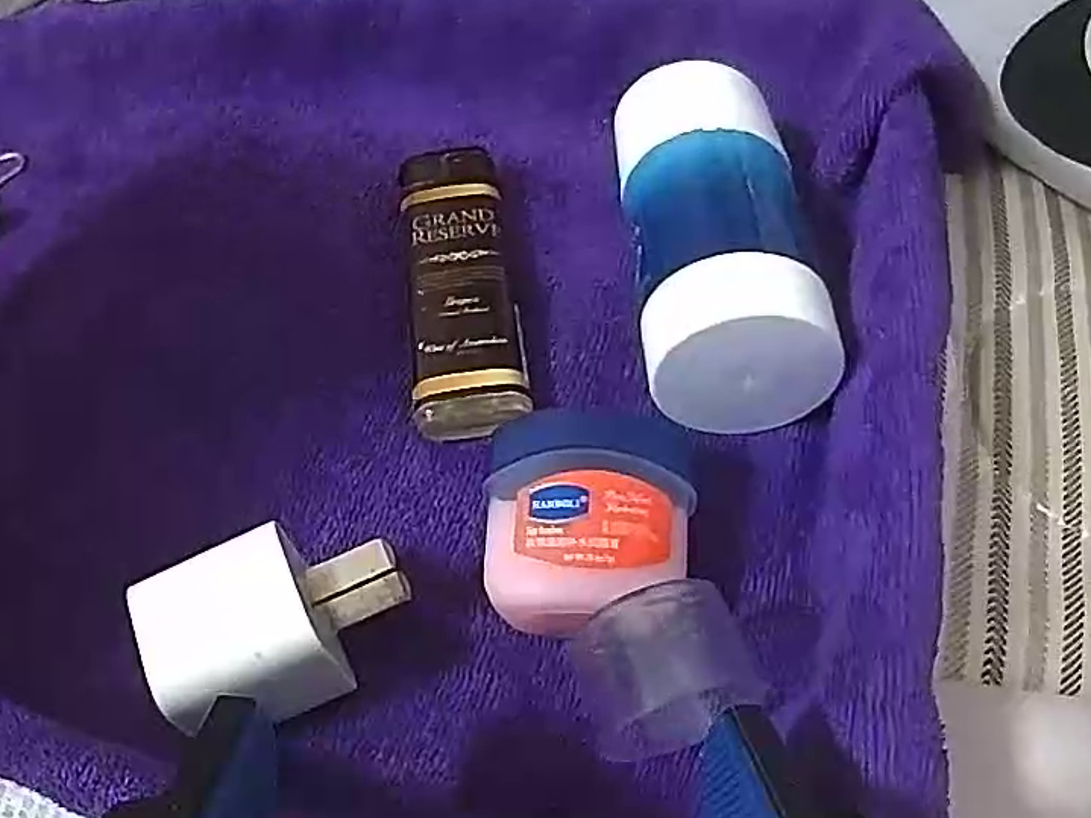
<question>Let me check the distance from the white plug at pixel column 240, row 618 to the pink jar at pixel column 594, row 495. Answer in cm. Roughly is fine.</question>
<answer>Around 6 cm, point to point.</answer>
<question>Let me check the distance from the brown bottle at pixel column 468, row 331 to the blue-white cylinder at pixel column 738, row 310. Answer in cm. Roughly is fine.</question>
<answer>Around 6 cm, point to point.</answer>
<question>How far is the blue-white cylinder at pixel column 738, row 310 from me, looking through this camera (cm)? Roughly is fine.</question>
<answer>It's about 15 cm away.</answer>
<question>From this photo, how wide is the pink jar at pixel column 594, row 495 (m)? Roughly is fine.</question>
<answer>Somewhere near 0.03 m.</answer>
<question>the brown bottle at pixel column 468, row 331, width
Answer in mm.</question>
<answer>Something like 21 mm.</answer>
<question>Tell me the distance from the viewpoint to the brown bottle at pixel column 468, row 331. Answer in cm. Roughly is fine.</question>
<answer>Maybe 18 cm.</answer>
